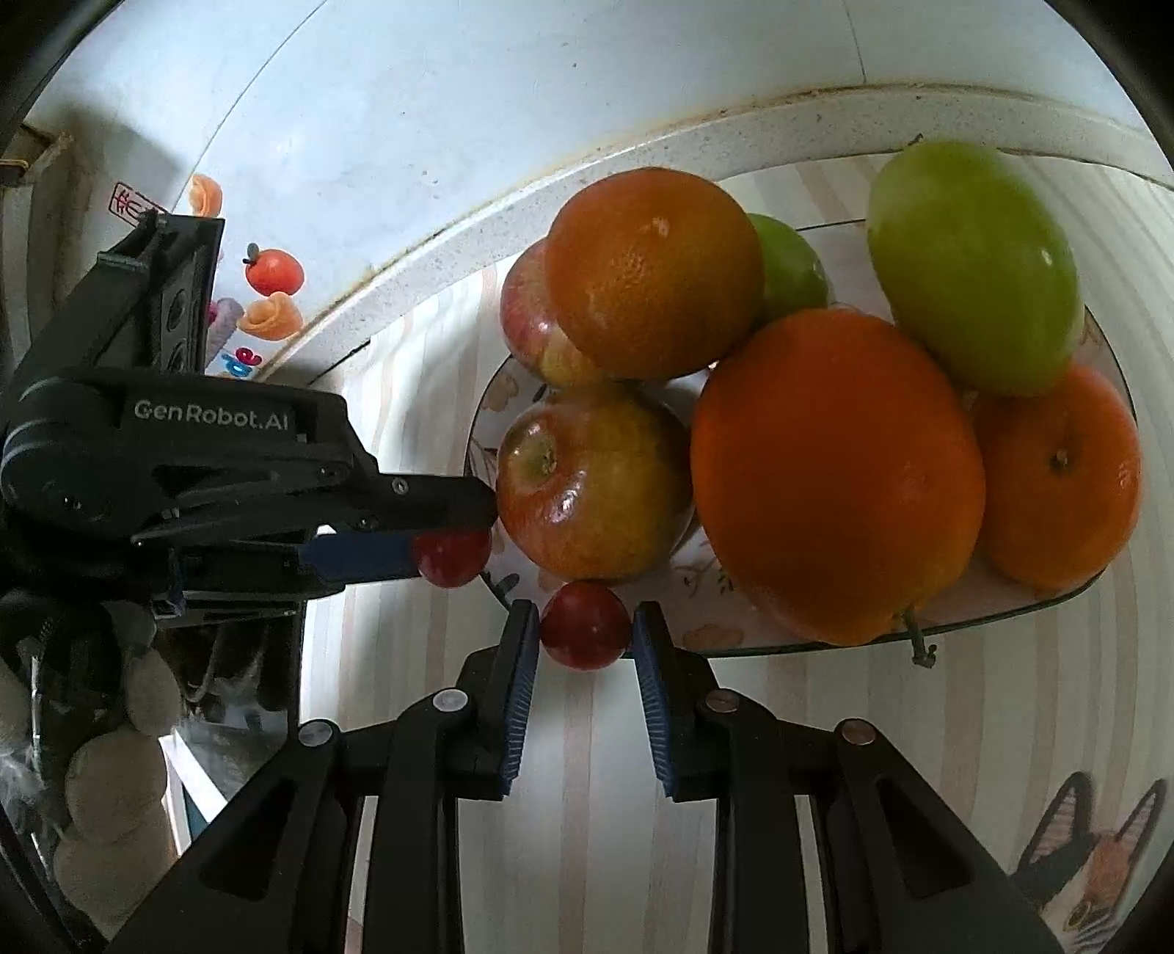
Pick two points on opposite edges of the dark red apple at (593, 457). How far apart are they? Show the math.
Physical span ≈ 5.6 cm
Edge pixels: (593, 384), (593, 579)
Span in pixels = 579 - 384 = 195 px
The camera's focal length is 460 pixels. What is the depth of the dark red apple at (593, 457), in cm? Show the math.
Depth = focal length * physical span / span in pixels = 460 * 5.6 / 195 = 13.2 cm
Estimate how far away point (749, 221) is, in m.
0.09
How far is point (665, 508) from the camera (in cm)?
12.5
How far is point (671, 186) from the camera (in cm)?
8.1
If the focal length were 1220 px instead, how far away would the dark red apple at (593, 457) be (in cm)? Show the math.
Depth = focal length * physical span / span in pixels = 1220 * 5.6 / 195 = 35.0 cm
